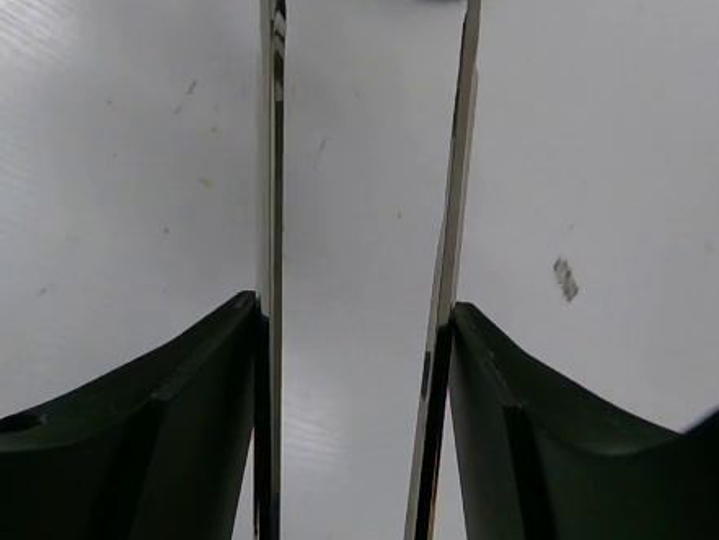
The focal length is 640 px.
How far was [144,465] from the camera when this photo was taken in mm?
79

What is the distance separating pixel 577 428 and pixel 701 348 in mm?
433

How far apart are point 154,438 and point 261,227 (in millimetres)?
216

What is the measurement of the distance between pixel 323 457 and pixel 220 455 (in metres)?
0.26

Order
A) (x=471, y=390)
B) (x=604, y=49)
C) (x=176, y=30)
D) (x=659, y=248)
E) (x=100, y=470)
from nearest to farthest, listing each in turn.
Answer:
(x=100, y=470) → (x=471, y=390) → (x=176, y=30) → (x=604, y=49) → (x=659, y=248)

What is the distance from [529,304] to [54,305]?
0.25 metres

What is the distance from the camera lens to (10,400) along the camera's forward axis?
28.8 cm

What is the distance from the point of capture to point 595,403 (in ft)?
0.28

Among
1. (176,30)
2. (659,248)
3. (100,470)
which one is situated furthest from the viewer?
(659,248)

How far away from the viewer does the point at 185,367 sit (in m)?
0.10

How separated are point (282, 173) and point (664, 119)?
0.745ft

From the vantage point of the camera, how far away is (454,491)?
1.339 ft

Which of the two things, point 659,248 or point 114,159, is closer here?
point 114,159

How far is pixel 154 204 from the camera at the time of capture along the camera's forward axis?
27.9 cm

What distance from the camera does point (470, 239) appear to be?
0.34m

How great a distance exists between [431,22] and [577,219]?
14.6cm

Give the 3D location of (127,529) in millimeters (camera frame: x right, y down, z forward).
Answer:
(-26, 29, 74)

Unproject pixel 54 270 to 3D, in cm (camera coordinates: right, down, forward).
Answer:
(-12.9, 0.0, 27.4)

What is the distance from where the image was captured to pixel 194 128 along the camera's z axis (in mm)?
273

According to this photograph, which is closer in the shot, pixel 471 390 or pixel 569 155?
pixel 471 390

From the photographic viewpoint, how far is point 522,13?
0.31 m

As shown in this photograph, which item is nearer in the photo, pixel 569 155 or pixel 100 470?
pixel 100 470

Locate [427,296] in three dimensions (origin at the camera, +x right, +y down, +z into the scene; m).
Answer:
(0.037, 0.014, 0.347)
